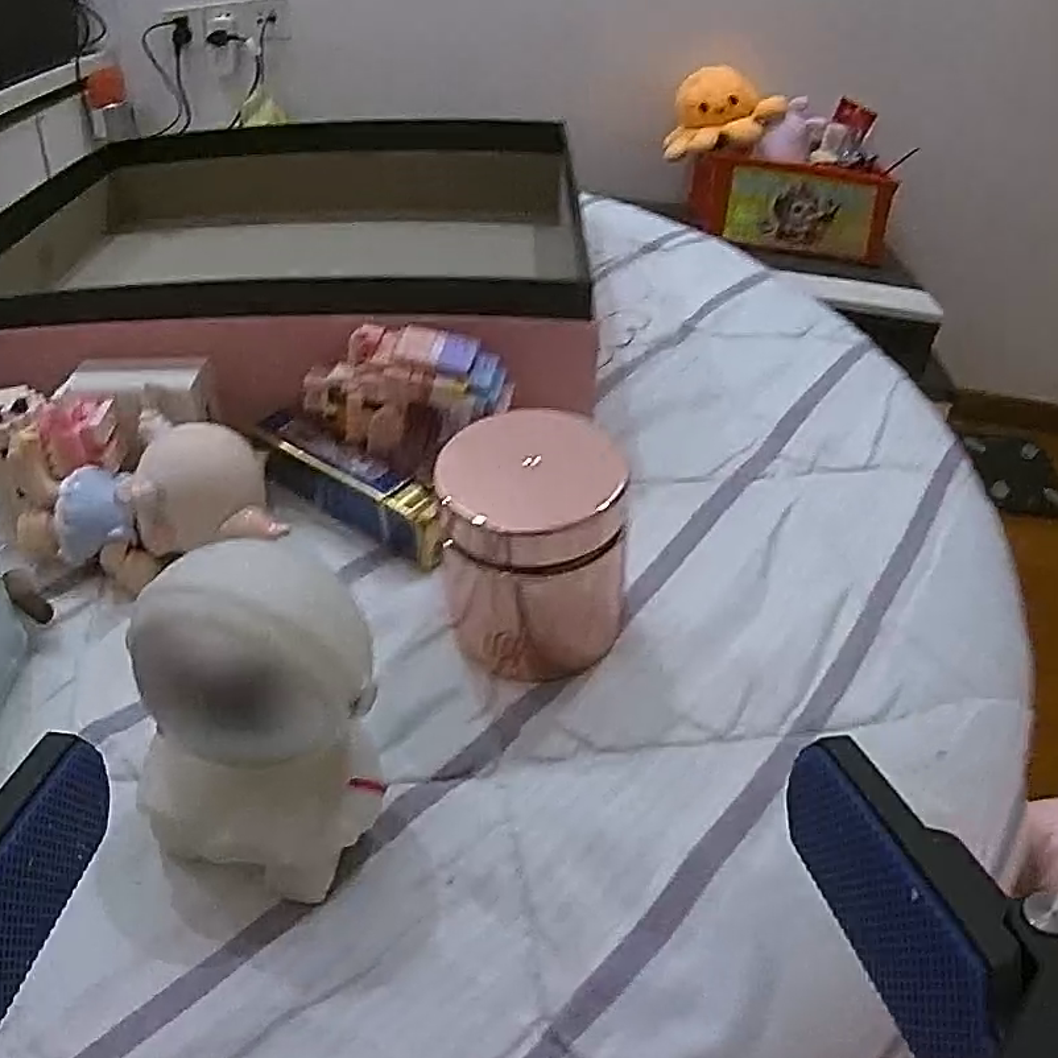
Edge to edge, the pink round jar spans 4.0 cm.
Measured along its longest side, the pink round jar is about 6.5 cm.
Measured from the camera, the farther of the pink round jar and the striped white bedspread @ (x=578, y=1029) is the pink round jar.
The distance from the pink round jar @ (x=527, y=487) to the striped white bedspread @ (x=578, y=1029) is 11.3 cm.
